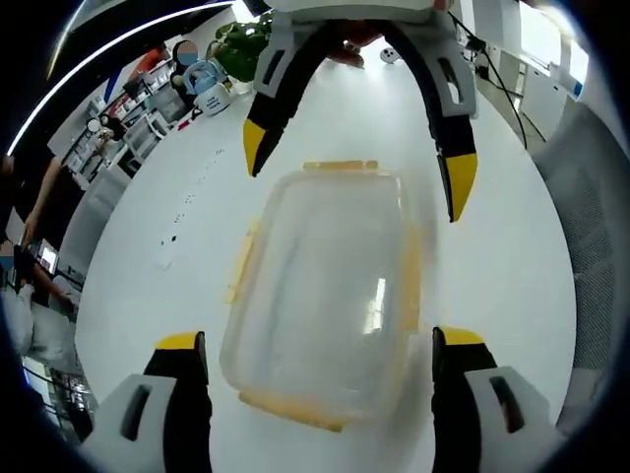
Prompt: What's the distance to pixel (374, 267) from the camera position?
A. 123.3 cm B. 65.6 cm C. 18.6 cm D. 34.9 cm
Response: C

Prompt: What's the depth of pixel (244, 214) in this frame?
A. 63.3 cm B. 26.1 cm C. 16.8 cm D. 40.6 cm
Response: B

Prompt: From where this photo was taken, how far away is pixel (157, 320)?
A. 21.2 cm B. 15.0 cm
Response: A

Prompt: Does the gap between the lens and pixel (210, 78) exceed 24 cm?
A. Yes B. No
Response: A

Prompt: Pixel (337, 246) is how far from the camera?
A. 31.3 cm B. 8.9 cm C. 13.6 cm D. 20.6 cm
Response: D

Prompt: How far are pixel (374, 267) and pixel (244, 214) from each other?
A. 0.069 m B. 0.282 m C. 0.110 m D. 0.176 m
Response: D

